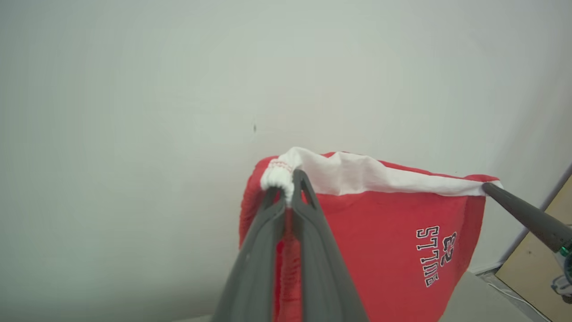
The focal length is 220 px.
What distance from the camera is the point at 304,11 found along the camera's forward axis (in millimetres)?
285

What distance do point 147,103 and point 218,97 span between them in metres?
0.084

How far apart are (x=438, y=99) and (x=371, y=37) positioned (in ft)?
0.656

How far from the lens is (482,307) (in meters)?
0.409

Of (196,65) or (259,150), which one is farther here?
(259,150)

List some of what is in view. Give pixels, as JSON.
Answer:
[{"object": "waistband", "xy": [379, 176]}]

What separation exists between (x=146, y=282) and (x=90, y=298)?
90 mm

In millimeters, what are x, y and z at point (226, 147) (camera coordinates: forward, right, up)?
(315, -84, 10)

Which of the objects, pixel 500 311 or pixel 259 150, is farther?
pixel 500 311

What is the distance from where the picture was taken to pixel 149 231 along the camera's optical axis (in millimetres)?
325

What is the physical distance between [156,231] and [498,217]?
3.366ft

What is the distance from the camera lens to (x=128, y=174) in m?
0.285

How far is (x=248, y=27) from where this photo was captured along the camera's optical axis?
0.270 meters

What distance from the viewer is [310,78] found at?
1.050ft

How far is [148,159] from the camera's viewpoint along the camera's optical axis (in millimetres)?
286

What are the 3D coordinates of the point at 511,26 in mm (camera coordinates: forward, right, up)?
(413, 462, 262)

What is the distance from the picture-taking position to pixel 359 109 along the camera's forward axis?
14.42 inches

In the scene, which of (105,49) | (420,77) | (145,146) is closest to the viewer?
(105,49)
